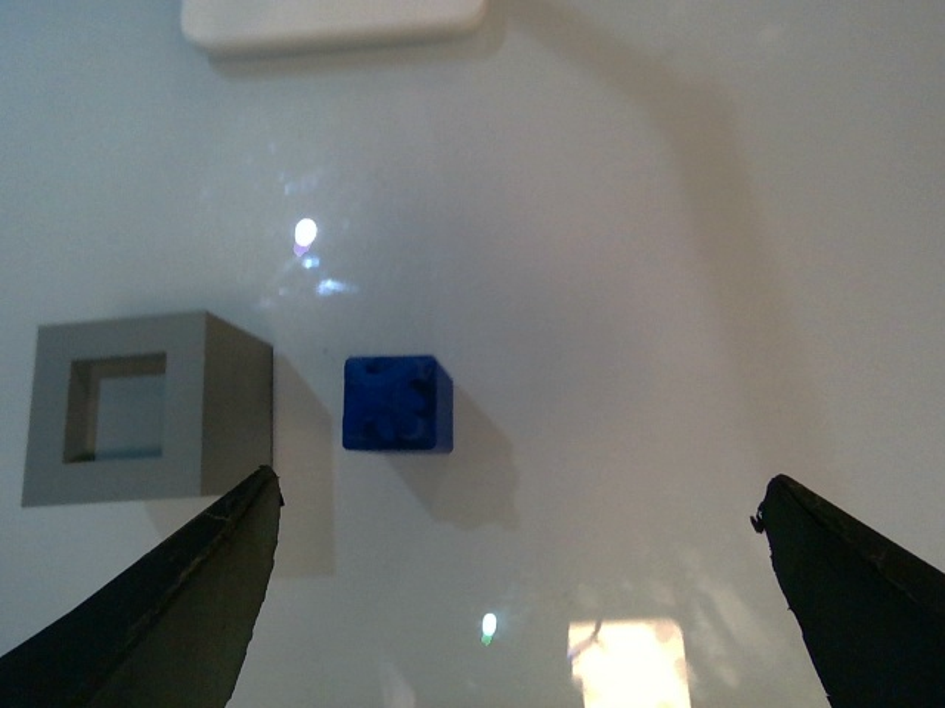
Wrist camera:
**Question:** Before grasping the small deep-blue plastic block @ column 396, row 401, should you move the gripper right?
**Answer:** No.

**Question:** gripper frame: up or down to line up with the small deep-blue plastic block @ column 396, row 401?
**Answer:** Down.

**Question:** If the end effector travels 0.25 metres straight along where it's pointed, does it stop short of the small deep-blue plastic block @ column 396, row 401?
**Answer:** No.

